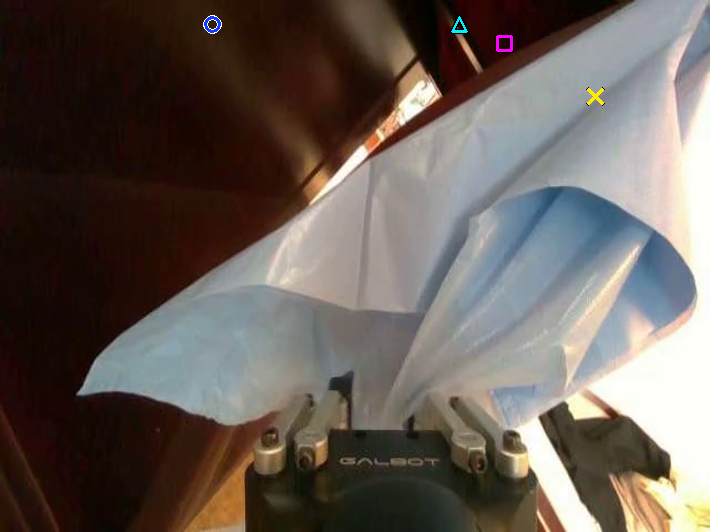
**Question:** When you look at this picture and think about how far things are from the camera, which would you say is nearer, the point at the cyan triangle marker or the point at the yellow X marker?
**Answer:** point at the yellow X marker

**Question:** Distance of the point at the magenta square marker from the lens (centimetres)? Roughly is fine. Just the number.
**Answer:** 57

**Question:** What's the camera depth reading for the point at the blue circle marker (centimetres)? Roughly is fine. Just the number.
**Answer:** 51

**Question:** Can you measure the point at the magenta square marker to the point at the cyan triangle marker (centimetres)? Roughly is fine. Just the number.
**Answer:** 19

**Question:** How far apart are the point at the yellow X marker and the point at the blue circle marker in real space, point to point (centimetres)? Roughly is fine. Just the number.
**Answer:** 50

